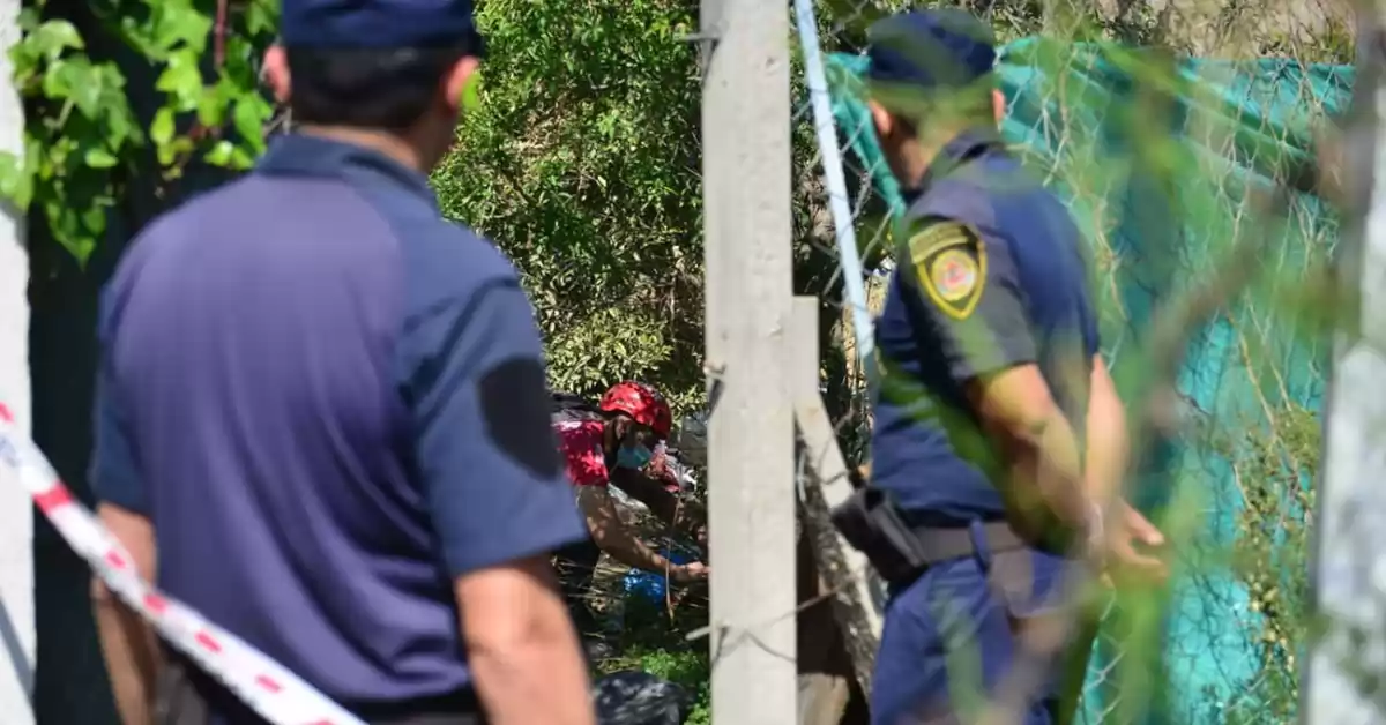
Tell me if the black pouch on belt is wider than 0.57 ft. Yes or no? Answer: No.
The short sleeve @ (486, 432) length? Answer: Roughly 0.9 ft.
